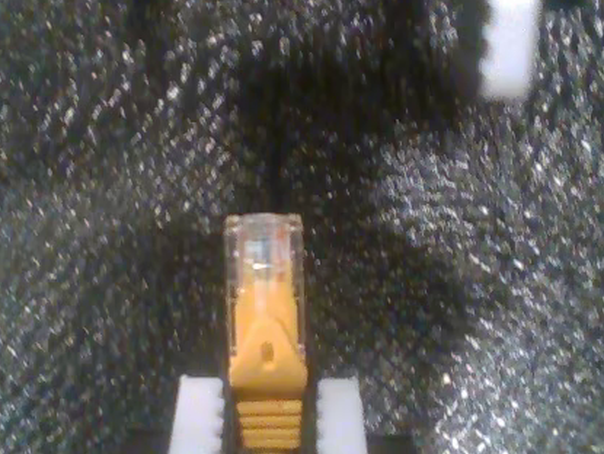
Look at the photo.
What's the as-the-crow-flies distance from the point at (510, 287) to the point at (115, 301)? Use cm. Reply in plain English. 16.4cm or so.
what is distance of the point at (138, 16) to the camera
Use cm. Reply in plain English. Roughly 37.5cm.
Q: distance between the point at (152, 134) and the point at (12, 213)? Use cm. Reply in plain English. approx 7.0cm
